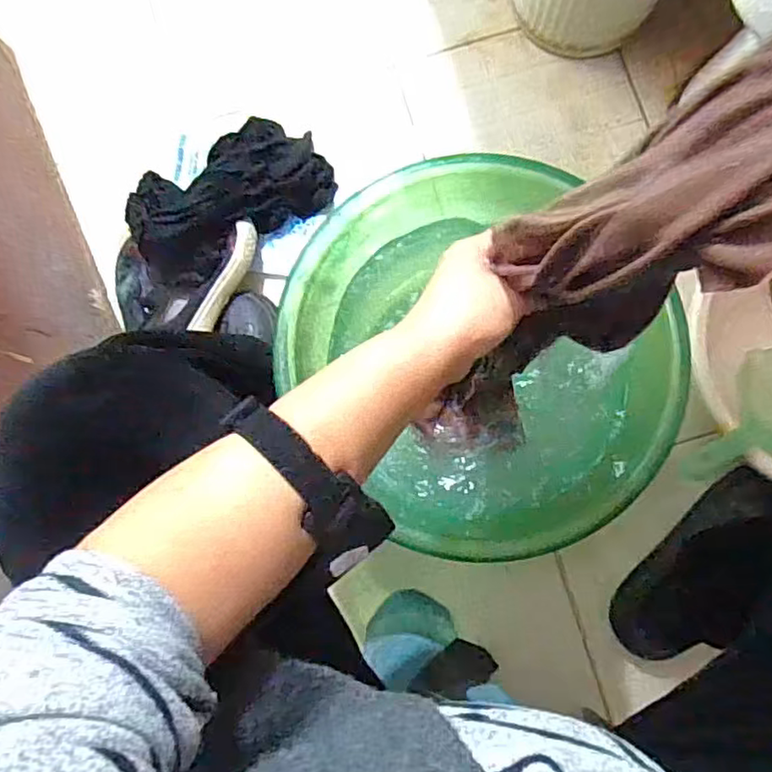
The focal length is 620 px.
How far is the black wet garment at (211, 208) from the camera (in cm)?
79.8
